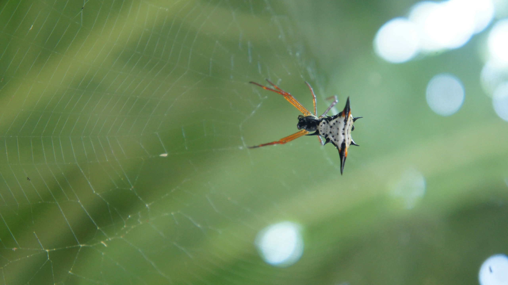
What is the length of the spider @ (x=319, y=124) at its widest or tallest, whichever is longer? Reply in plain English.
About 2 cm.
